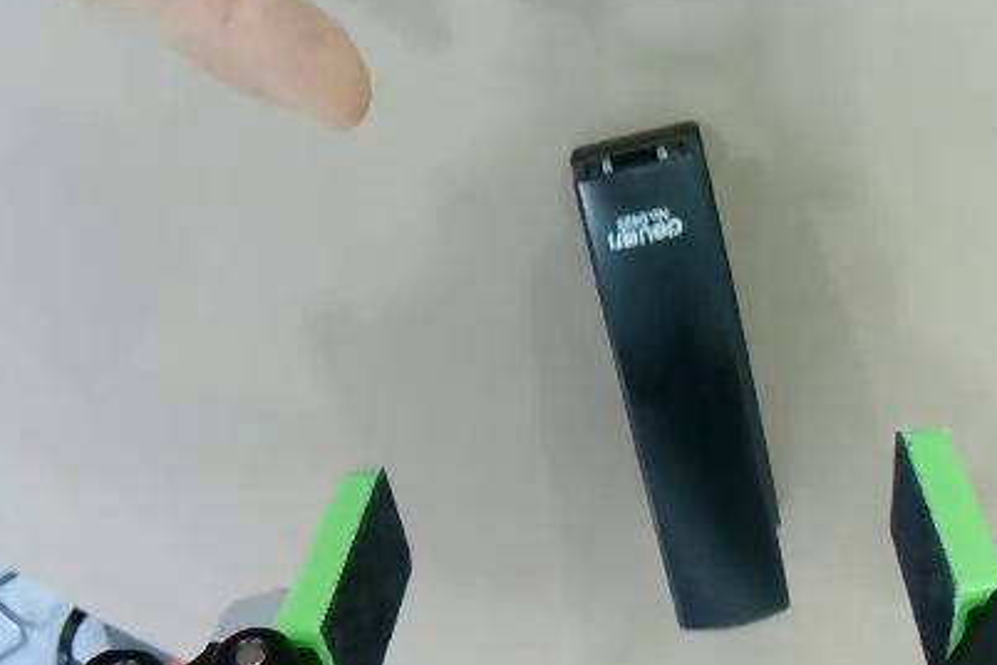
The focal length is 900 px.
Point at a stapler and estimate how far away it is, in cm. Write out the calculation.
Location: (680, 368)
Edge pixels: (624, 394), (750, 366)
Apparent span = √((750 - 624)² + (394 - 366)²) = 129 px
True span ≈ 2.8 cm
Distance = focal length · true span / apparent span = 900 · 2.8 / 129 = 19.5 cm
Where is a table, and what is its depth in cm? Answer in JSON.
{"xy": [953, 58], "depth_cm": 21.2}
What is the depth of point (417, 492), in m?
0.26
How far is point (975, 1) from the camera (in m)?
0.21
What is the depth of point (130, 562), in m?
0.28
